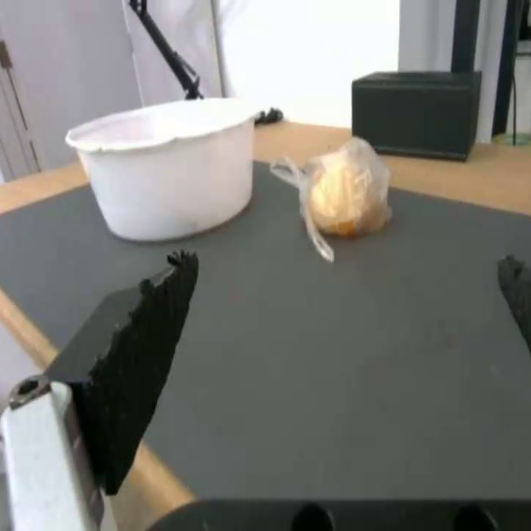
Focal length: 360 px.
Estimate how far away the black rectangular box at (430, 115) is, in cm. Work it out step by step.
Physical size: about 20.8 cm
Opposite edges: (352, 114), (477, 116)
Size in the image = sqrt((477 - 352)^2 + (116 - 114)^2) = 125 px
Distance from the camera = focal length * physical size / size in the image = 360 * 20.8 / 125 = 59.9 cm
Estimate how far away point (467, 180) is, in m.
0.55
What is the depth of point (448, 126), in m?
0.59
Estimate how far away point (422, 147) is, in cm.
61.7
